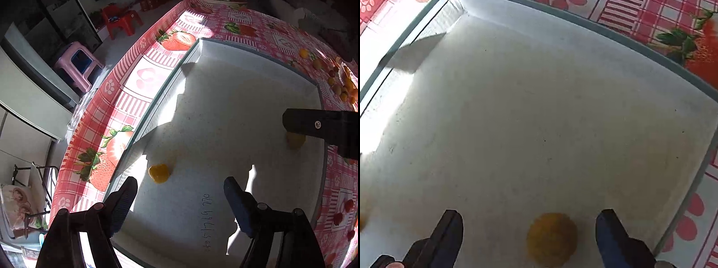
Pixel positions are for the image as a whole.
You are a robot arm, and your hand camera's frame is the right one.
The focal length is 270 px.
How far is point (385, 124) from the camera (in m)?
0.192
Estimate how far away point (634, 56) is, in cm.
13.0
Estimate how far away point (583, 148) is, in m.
0.148
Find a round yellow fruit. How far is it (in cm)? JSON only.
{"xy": [551, 240], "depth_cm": 11.9}
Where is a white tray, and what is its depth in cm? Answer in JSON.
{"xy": [517, 111], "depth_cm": 16.5}
